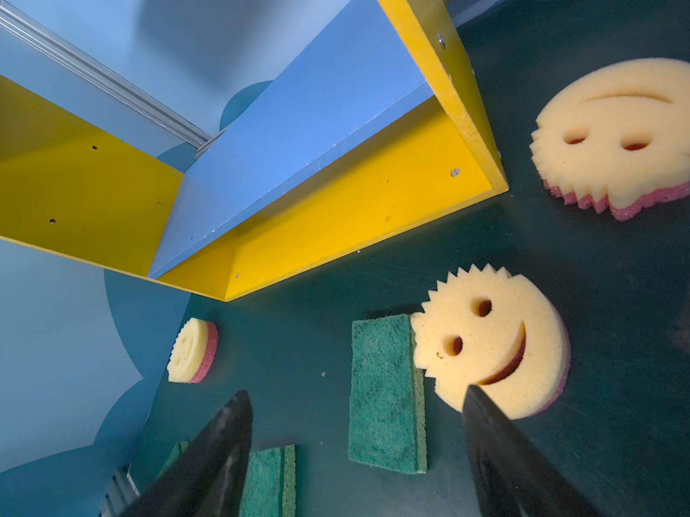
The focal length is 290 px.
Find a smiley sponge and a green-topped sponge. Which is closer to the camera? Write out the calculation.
Smiley sponge: pixel (626, 133), depth ≈ 19.8 cm
Green-topped sponge: pixel (387, 426), depth ≈ 24.5 cm
Depths: 19.8 < 24.5
Closer: smiley sponge
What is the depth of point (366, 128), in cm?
21.7
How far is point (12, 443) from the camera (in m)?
0.521
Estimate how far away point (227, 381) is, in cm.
46.1
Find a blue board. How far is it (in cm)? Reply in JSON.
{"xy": [353, 81], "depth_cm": 24.9}
